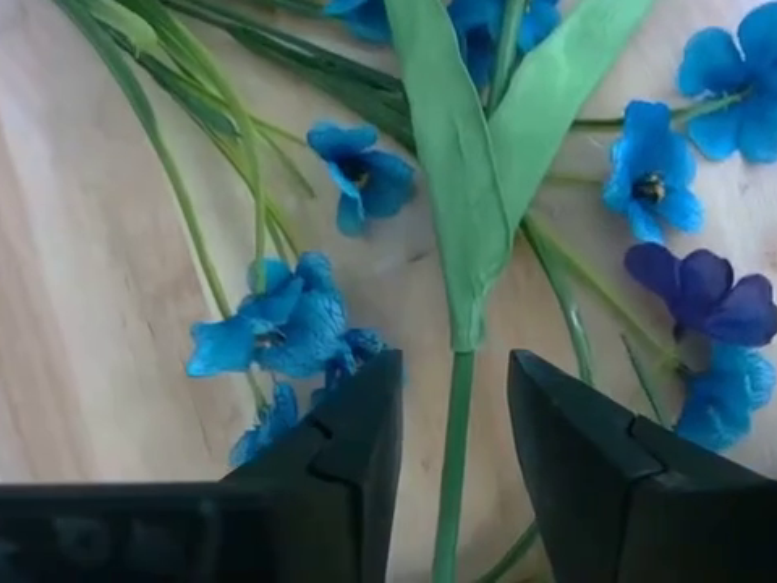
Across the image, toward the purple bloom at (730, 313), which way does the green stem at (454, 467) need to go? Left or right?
right
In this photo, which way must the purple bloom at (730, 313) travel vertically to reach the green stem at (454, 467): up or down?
down
